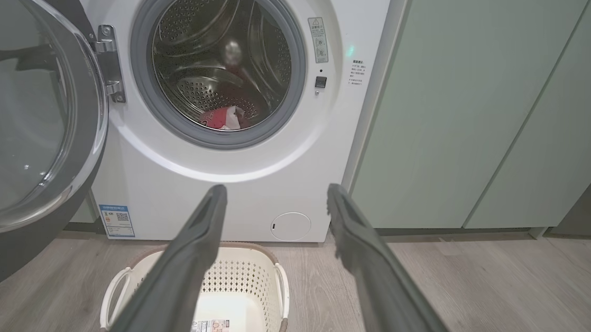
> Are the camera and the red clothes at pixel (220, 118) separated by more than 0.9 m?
no
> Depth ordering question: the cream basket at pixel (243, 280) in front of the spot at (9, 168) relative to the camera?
no
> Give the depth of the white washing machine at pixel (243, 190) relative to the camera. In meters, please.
0.651
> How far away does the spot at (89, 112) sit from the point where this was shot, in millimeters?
370
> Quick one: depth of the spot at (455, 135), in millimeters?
657
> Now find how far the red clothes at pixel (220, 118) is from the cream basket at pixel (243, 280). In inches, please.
14.9
